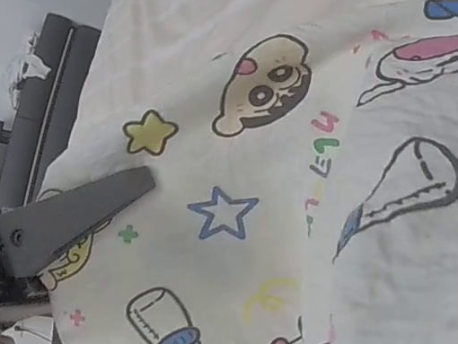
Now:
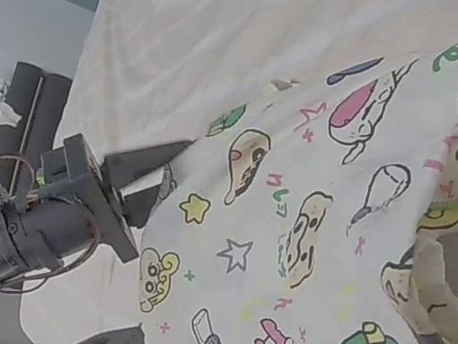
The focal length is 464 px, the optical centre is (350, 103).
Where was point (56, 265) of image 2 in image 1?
moved
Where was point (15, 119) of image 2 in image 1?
[45, 72]
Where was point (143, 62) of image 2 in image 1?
[173, 17]
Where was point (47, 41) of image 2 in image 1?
out of view
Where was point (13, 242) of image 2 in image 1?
moved
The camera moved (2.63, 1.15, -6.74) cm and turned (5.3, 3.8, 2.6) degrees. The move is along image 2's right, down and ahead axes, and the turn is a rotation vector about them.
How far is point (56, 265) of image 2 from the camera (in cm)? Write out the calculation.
Same point in image 1: it moved, so can't triangulate
Depth by eye ≈ 30.1 cm
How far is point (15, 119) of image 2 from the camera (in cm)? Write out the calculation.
Same point in image 1: (45, 72)
Lens distortion: too large to triangulate
Depth by eye ≈ 214.3 cm
